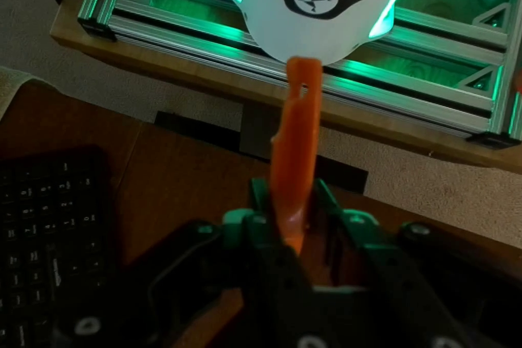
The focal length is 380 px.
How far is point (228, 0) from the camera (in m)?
0.441
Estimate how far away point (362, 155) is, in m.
1.130
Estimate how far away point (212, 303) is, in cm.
12.3
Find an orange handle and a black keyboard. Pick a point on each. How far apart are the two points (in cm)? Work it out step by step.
Orange handle: pixel (296, 139), depth ≈ 15.3 cm
Black keyboard: pixel (44, 199), depth ≈ 38.5 cm
Gap in the image plane ≈ 21.2 cm
Depth gap = 38.5 − 15.3 = 23.2 cm
Total distance = √(gap in the image plane² + depth gap²) = √(21.2² + 23.2²) = 31.4 cm
